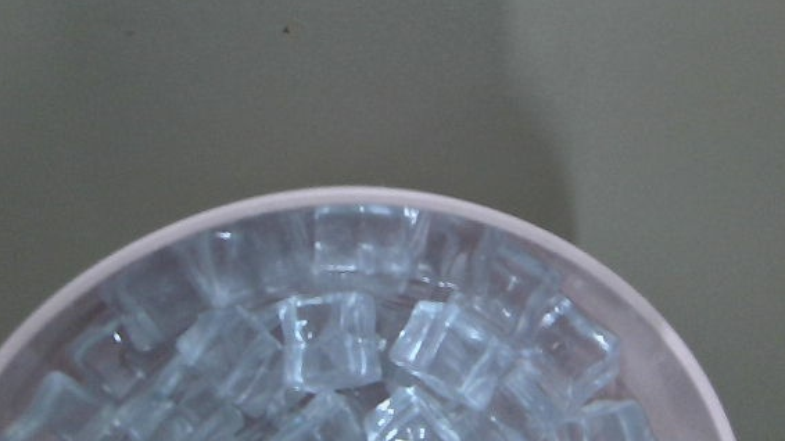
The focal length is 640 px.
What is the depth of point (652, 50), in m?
0.230
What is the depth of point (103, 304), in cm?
16.3
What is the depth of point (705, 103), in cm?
23.4
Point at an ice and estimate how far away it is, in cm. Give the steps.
Pixel: (330, 341)
Opposite edges: (325, 295), (334, 389)
Span in pixels = sqrt((334 - 325)^2 + (389 - 295)^2) = 94 px
Actual span ≈ 2.5 cm
Depth = focal length * actual span / span in pixels = 640 * 2.5 / 94 = 17.0 cm
